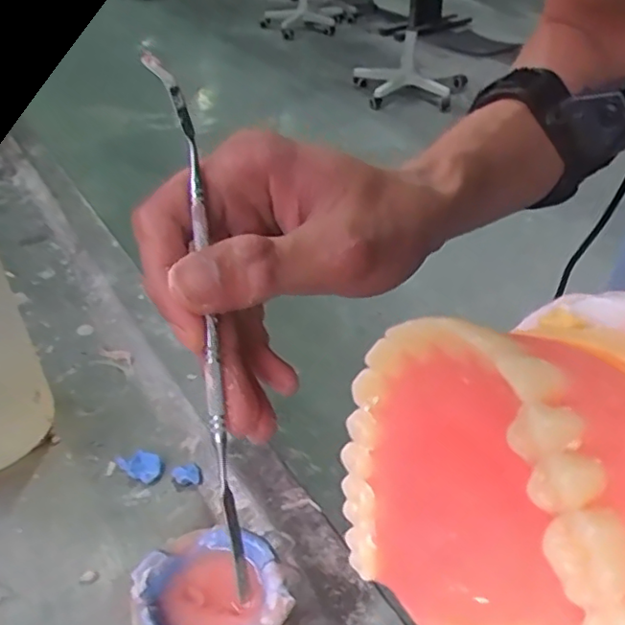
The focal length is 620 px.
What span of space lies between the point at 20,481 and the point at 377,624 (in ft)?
0.527

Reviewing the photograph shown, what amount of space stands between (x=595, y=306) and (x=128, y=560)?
0.662 feet

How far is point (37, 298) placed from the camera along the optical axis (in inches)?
14.62

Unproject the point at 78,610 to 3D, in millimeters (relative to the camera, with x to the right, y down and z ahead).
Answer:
(-84, 106, 220)

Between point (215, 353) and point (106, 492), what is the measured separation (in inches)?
3.94

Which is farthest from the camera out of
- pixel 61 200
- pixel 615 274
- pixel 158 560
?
pixel 615 274

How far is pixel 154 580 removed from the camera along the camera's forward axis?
0.629 ft

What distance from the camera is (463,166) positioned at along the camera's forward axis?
0.266 m

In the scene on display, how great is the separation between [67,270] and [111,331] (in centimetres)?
8.1

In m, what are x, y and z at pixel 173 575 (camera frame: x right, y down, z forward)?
(-0.044, 0.083, 0.194)

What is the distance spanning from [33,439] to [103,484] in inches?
1.62

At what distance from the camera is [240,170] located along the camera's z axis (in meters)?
0.213

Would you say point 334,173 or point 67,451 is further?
point 67,451

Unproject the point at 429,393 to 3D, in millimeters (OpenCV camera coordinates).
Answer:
(19, 13, 97)

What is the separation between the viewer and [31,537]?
242 mm

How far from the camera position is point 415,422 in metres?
0.100

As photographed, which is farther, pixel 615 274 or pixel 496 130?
pixel 615 274

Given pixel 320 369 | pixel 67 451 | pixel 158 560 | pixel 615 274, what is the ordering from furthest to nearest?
pixel 615 274, pixel 320 369, pixel 67 451, pixel 158 560

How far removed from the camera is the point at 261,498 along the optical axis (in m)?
0.245

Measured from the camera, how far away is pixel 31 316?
0.354 meters

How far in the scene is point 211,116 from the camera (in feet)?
8.813

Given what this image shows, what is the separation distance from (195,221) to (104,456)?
12.7cm
